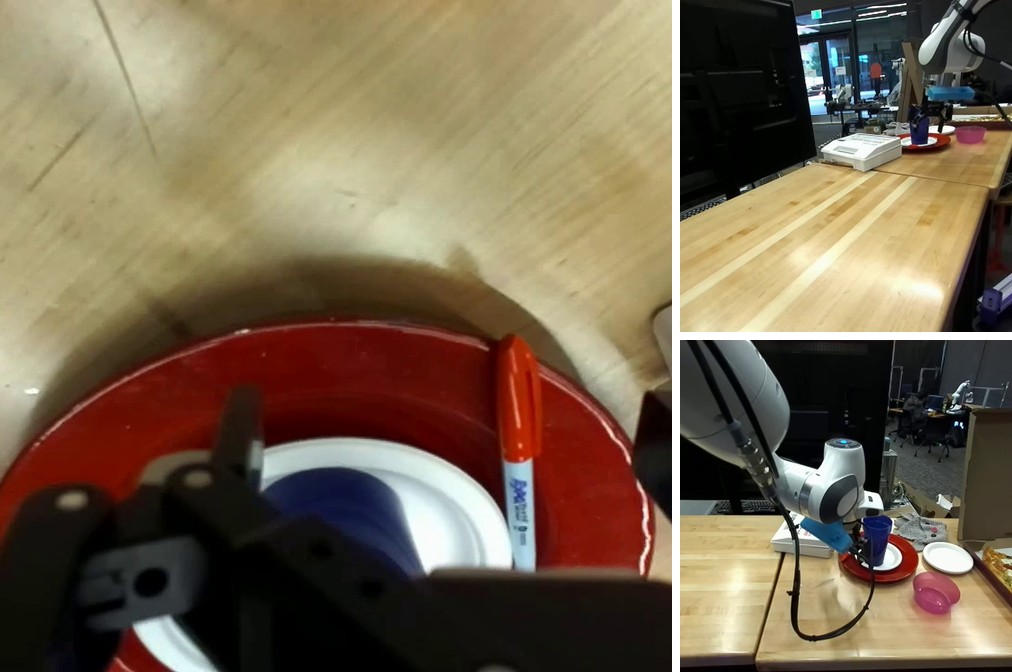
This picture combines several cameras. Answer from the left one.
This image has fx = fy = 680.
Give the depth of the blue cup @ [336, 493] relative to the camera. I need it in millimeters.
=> ~244 mm
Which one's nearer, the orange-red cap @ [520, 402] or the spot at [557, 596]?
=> The spot at [557, 596]
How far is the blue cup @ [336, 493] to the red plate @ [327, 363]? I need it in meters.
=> ~0.056 m
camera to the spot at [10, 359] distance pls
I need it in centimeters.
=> ~22.3 cm
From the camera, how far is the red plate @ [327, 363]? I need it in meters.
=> ~0.215 m
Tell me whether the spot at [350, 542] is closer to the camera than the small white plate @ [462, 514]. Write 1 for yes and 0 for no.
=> 1
